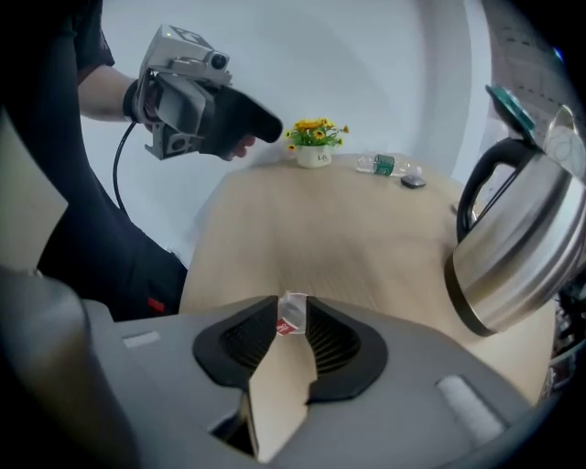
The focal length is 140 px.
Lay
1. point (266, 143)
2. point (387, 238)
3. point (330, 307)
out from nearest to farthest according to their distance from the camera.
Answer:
1. point (330, 307)
2. point (387, 238)
3. point (266, 143)

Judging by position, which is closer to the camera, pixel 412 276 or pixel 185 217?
pixel 412 276

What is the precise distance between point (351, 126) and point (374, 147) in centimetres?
19.8

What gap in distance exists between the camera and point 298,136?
0.412 m

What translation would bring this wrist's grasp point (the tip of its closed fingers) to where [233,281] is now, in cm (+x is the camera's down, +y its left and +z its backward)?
(2.0, 8.0, -7.8)

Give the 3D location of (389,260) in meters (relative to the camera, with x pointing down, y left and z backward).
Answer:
(0.044, -0.143, -0.181)

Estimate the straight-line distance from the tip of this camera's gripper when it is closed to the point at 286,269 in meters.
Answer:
0.086

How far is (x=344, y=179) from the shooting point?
15.21 inches

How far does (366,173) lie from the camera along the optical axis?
41.6 centimetres

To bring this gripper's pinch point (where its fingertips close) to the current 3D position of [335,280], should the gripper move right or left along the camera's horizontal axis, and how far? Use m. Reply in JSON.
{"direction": "right", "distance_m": 0.061}

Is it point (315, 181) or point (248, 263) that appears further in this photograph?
point (315, 181)

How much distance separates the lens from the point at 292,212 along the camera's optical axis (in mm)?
293

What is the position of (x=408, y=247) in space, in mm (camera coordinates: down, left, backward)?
(28, -191, -191)

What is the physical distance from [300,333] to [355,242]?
0.157 metres

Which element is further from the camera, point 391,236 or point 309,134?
point 309,134

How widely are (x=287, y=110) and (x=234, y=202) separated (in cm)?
45.9

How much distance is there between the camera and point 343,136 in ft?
1.890

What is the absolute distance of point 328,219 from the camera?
263 mm

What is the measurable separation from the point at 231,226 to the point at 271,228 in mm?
93

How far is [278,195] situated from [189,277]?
0.269m

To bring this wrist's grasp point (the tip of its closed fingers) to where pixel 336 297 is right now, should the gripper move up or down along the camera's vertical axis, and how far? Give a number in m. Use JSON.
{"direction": "down", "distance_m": 0.027}

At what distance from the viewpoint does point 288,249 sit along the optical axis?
21.9cm

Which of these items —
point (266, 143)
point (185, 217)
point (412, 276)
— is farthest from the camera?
point (185, 217)

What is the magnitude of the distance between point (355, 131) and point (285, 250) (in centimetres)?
71.2

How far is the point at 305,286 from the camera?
6.72 inches

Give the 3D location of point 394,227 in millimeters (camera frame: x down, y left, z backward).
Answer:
(-7, -189, -228)

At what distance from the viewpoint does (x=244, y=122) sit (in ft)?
0.370
